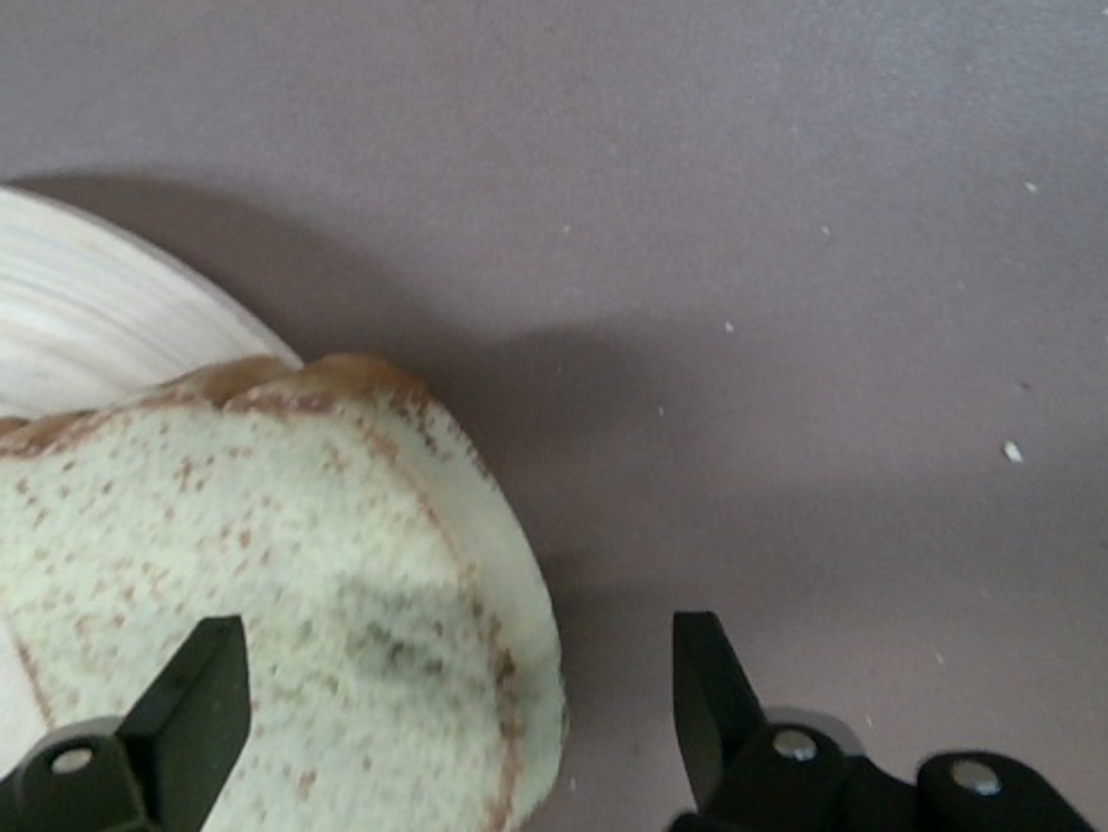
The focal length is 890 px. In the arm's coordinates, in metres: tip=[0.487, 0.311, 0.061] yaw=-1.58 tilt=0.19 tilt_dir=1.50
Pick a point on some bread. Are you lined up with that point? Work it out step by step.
Bread: at (316, 502)
Spot straight below the gripper: (462, 638)
Offset right in the image ≈ -0.029 m
Offset up in the image ≈ 0.024 m
Image right, in the arm's axes = (cos(yaw), sin(yaw)) = (cos(-1.58), sin(-1.58)) = (-0.009, -1.000)
Image up, in the arm's axes = (-sin(yaw), cos(yaw)) = (1.000, -0.009)
Move = offset right × image right + offset up × image up = -0.029 × (-0.009, -1.000) + 0.024 × (1.000, -0.009) = (0.024, 0.029) m
New position = tip + move = (0.487, 0.311) + (0.024, 0.029) = (0.511, 0.340) m
Length of the move = √(0.024² + 0.029²) = 0.038 m
Lined up (within 0.02 m)? 0.038 ≥ 0.02, so no
